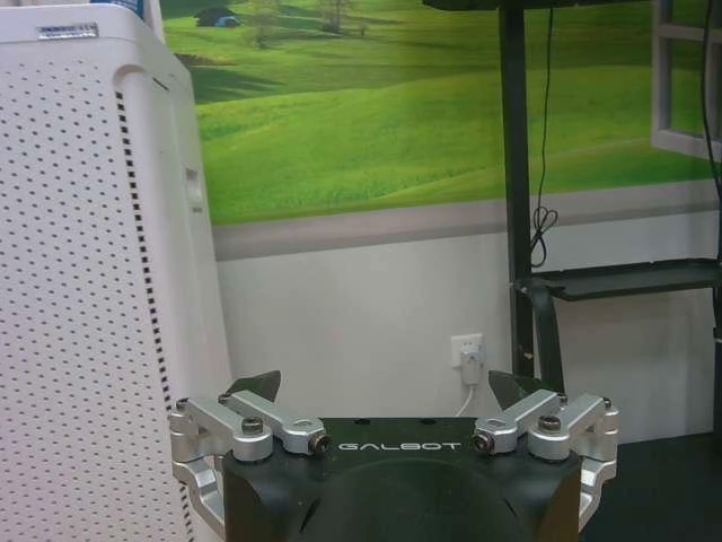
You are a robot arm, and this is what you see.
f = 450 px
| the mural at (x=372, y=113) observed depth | 1.052 m |
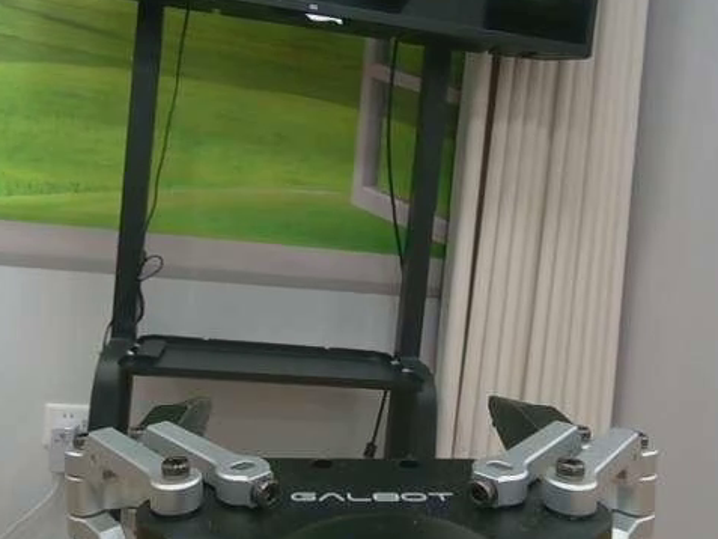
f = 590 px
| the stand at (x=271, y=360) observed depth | 0.986 m |
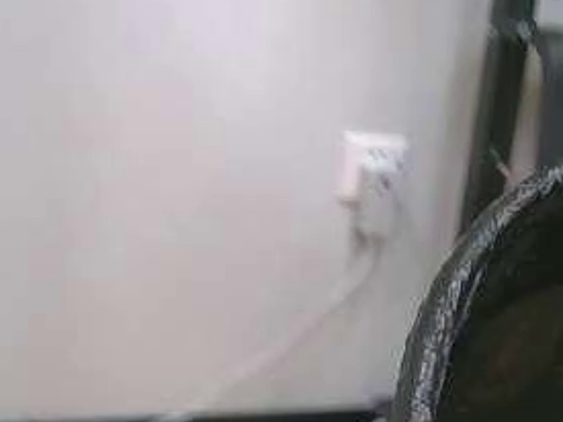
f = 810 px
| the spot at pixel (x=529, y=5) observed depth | 0.891 m |
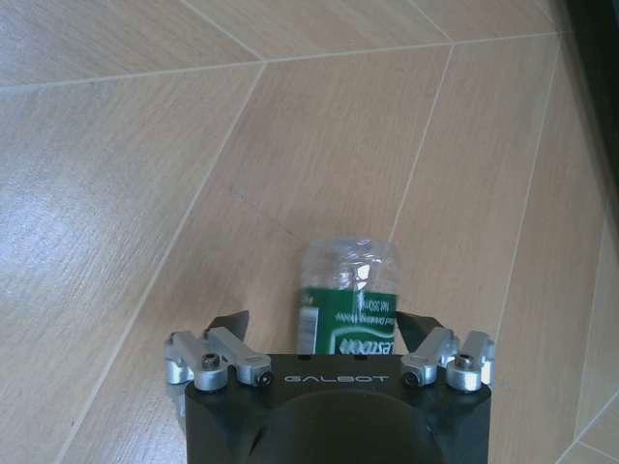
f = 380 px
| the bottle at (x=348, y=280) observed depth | 0.217 m |
